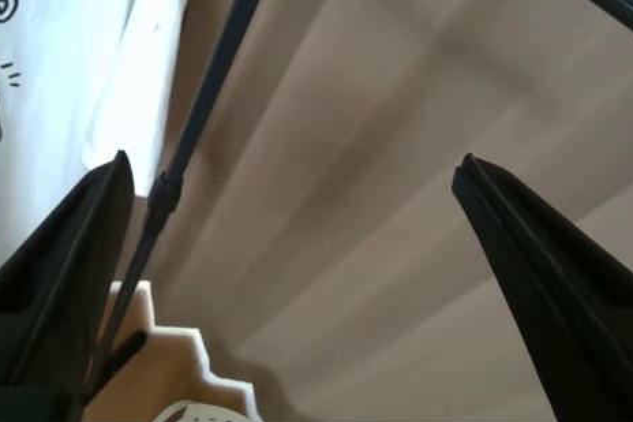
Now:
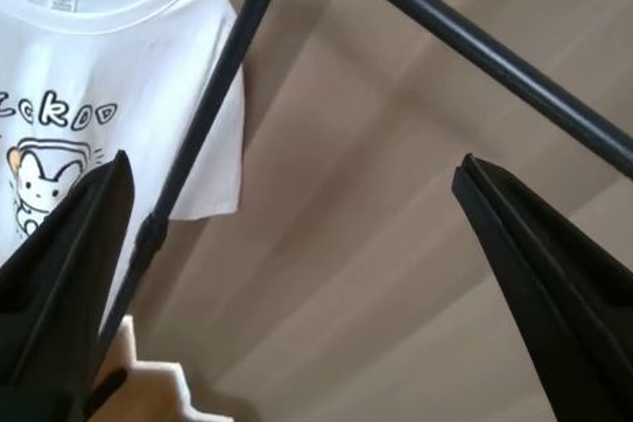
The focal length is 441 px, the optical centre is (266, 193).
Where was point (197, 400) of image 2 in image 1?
[216, 366]
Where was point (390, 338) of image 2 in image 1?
[417, 311]
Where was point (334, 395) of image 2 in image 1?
[355, 367]
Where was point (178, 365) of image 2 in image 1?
[196, 331]
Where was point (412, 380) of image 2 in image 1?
[439, 356]
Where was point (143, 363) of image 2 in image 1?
[162, 328]
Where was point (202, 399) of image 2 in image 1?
[221, 365]
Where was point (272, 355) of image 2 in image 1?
[291, 325]
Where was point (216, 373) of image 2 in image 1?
[235, 340]
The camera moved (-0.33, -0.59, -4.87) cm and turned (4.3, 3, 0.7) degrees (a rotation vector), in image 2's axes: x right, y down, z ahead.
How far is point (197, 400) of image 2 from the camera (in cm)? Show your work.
Match in image 1: (216, 366)
Lens distortion: small
With the camera's turn undone = (216, 366) rotated by (-4.3, -3, -0.7) degrees = (193, 408)
Parallax in y = 408 - 400 = 8 px, too small to triangulate
Depth ≈ 120.2 cm
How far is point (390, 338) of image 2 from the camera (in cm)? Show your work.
Match in image 1: (417, 311)
Lens distortion: small
With the camera's turn undone = (417, 311) rotated by (-4.3, -3, -0.7) degrees = (396, 343)
Parallax in x = 396 - 390 = 6 px, too small to triangulate
Depth ≈ 75.8 cm
